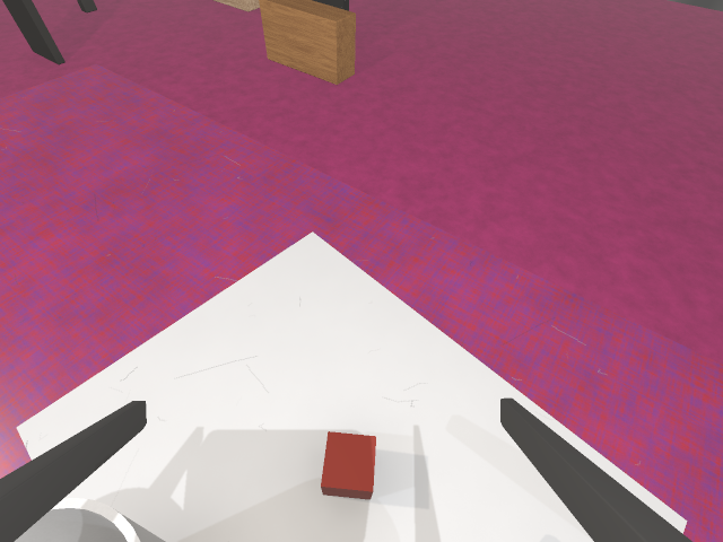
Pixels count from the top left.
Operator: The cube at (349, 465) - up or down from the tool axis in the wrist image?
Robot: Down
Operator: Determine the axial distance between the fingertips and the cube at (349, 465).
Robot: 0.09m
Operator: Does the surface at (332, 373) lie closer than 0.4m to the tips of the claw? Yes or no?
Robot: Yes
